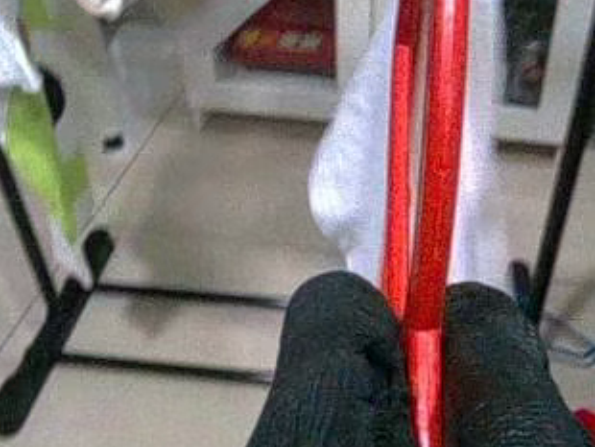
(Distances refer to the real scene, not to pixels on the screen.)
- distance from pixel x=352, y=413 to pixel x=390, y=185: 5 cm.
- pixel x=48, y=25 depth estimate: 74 cm.
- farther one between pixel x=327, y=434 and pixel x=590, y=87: Pixel x=590, y=87.
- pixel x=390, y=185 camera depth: 11 cm.
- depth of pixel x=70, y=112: 79 cm.
